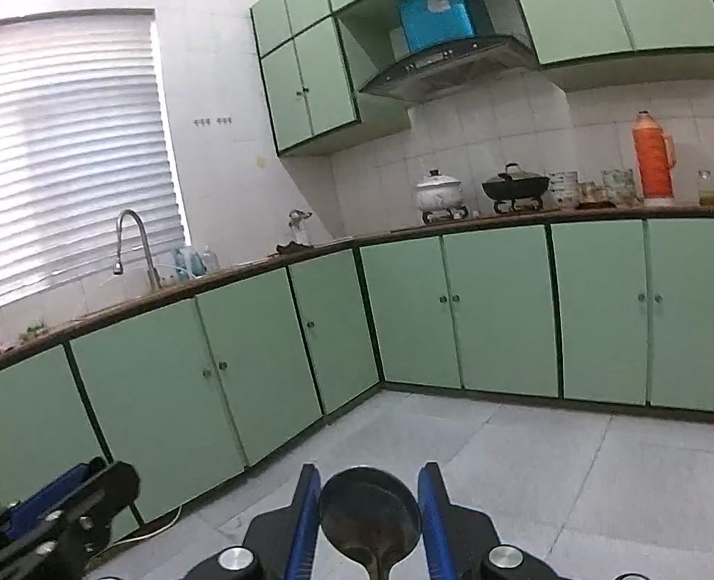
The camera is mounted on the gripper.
Q1. Relative to the camera, is pixel (330, 140) farther off than pixel (342, 3)?
A1. Yes.

Q2. Relative to the camera, is pixel (263, 437) farther off than pixel (260, 207)?
A2. No.

Q3. Relative to the camera, is pixel (299, 106) farther off than pixel (669, 396)?
A3. Yes.

Q4. What distance separates pixel (251, 81) from the camera in m? Leave out the unit.
A4. 2.3

Q5. For the log: distance between pixel (330, 140) and pixel (669, 396) in m? Leave out the unit.
A5. 2.1

